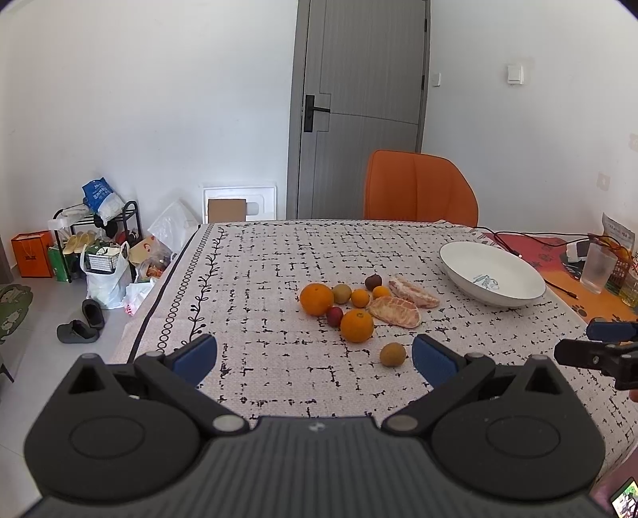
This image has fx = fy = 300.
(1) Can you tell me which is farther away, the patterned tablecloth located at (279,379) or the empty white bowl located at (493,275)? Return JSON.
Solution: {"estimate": "empty white bowl"}
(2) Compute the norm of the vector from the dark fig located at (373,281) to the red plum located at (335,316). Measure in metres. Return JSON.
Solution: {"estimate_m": 0.104}
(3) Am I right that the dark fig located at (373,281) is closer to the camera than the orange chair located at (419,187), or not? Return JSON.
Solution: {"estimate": true}
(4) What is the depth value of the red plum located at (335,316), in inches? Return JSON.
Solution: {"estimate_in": 13.6}
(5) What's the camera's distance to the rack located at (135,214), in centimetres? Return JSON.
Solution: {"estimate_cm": 166.6}
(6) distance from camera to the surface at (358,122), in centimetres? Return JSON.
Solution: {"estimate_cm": 169.5}
